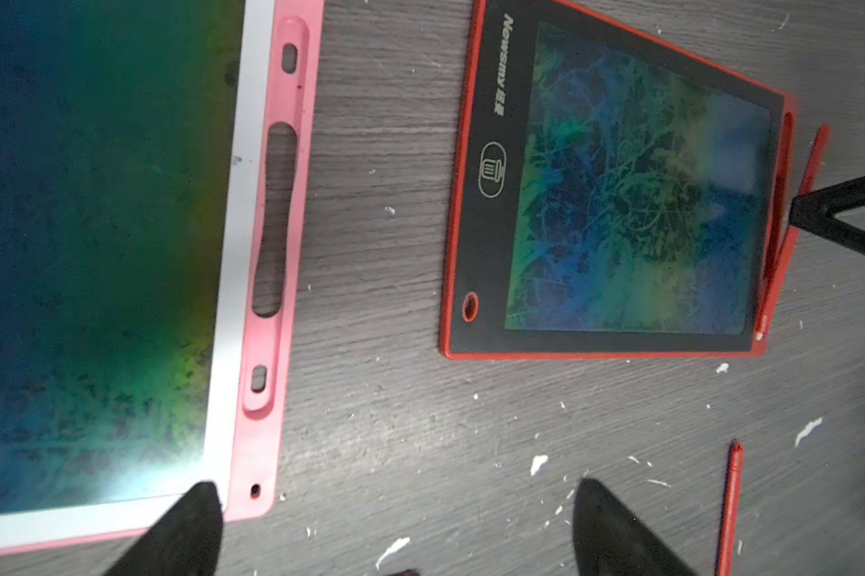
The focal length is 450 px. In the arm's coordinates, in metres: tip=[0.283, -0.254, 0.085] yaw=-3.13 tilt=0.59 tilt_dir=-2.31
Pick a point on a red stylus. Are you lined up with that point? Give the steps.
Red stylus: at (737, 448)
Where the gripper would land: (302, 404)
Offset right in the image: about 0.261 m
Offset up in the image: about -0.064 m
Image right, in the arm's axes = (cos(yaw), sin(yaw)) = (cos(-3.13), sin(-3.13)) = (-1.000, -0.012)
Image up, in the arm's axes = (-sin(yaw), cos(yaw)) = (0.012, -1.000)
Move = offset right * image right + offset up * image up = 0.261 * (-1.000, -0.012) + (-0.064) * (0.012, -1.000) = (-0.262, 0.061) m
New position = tip + move = (0.283, -0.254) + (-0.262, 0.061) = (0.021, -0.193) m
Length of the move = sqrt((-0.262)^2 + 0.061^2) = 0.269 m
Lined up (within 0.02 m)? 0.269 >= 0.02, so no
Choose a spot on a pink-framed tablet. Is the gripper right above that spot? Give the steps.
Pink-framed tablet: at (15, 70)
Where the gripper would land: (302, 404)
Offset right in the image: about -0.077 m
Offset up in the image: about 0.096 m
Image right, in the arm's axes = (cos(yaw), sin(yaw)) = (cos(-3.13), sin(-3.13)) = (-1.000, -0.012)
Image up, in the arm's axes = (-sin(yaw), cos(yaw)) = (0.012, -1.000)
Move = offset right * image right + offset up * image up = -0.077 * (-1.000, -0.012) + 0.096 * (0.012, -1.000) = (0.078, -0.095) m
New position = tip + move = (0.283, -0.254) + (0.078, -0.095) = (0.361, -0.349) m
Length of the move = sqrt(0.078^2 + (-0.095)^2) = 0.123 m
Lined up (within 0.02 m)? 0.123 >= 0.02, so no
